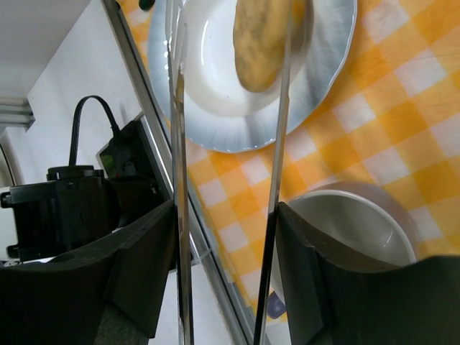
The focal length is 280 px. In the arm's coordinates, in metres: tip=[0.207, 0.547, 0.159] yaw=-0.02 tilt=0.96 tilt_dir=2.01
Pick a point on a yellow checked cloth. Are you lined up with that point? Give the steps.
Yellow checked cloth: pixel (384, 129)
Where the gripper would land, going straight down: (304, 186)
Gap right in the picture ≈ 0.063 m
Gap up in the picture ≈ 0.047 m
Picture right, in the arm's axes = (cos(yaw), sin(yaw)) = (cos(-0.02), sin(-0.02)) = (1.000, -0.020)
Picture up, in the arm's axes = (-sin(yaw), cos(yaw)) = (0.020, 1.000)
Move = gap right × picture right + gap up × picture up = 0.063 × (1.000, -0.020) + 0.047 × (0.020, 1.000) = (0.064, 0.046) m
New position = tip + move = (0.207, 0.547) + (0.064, 0.046) = (0.271, 0.593) m
Distance to move = √(0.064² + 0.046²) = 0.079 m
Lined up (within 0.02 m)? 0.079 ≥ 0.02, so no
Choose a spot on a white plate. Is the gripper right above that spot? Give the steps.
White plate: pixel (228, 118)
Where the gripper would land, going straight down: (304, 186)
Gap right in the picture ≈ -0.064 m
Gap up in the picture ≈ 0.062 m
Picture right, in the arm's axes = (cos(yaw), sin(yaw)) = (cos(-0.02), sin(-0.02)) = (1.000, -0.020)
Picture up, in the arm's axes = (-sin(yaw), cos(yaw)) = (0.020, 1.000)
Move = gap right × picture right + gap up × picture up = -0.064 × (1.000, -0.020) + 0.062 × (0.020, 1.000) = (-0.063, 0.063) m
New position = tip + move = (0.207, 0.547) + (-0.063, 0.063) = (0.144, 0.610) m
Distance to move = √((-0.063)² + 0.063²) = 0.089 m
Lined up (within 0.02 m)? 0.089 ≥ 0.02, so no
